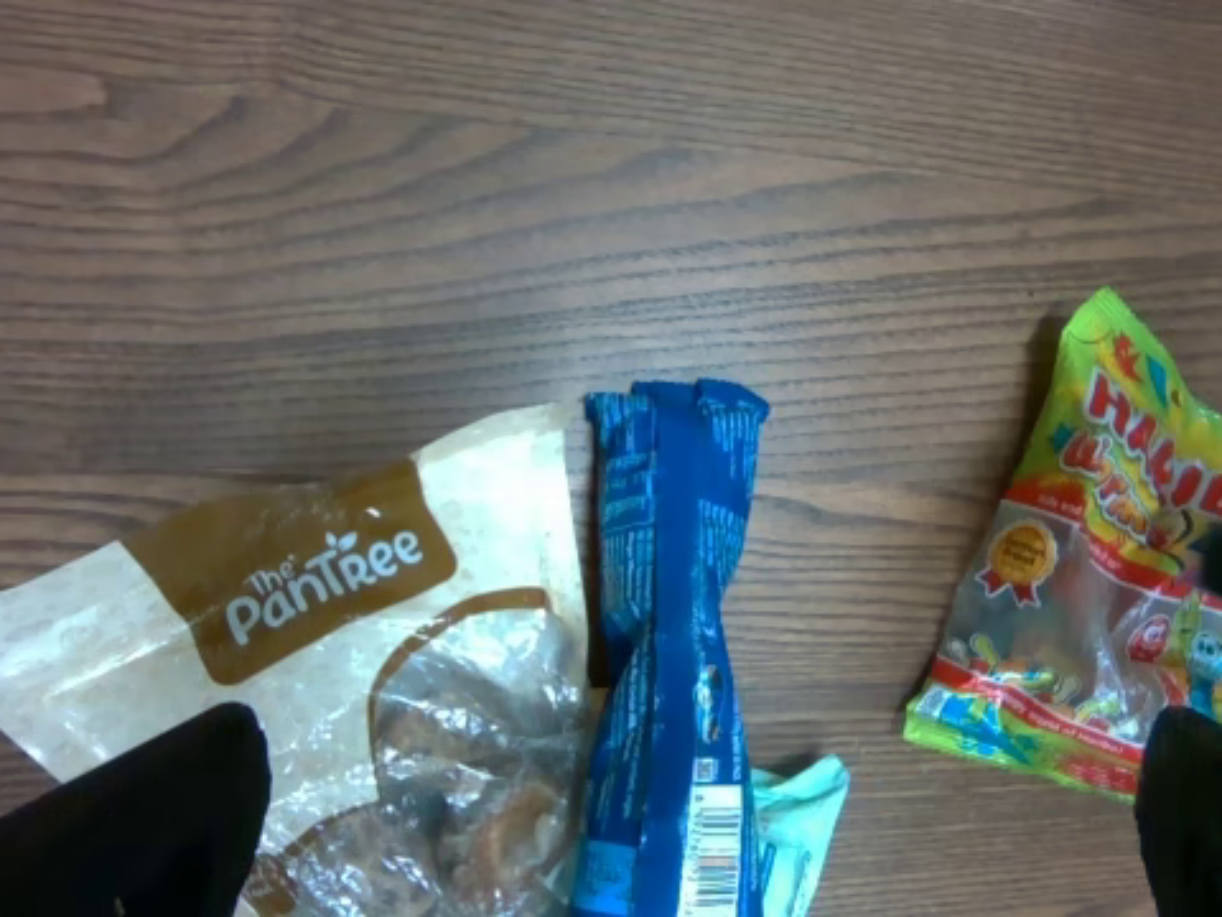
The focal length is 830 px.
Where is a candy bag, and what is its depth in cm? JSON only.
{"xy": [1085, 638], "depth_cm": 29.0}
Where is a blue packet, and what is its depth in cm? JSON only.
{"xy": [668, 844], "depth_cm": 21.1}
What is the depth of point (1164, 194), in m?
0.35
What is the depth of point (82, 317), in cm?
24.7
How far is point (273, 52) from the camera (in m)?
0.27
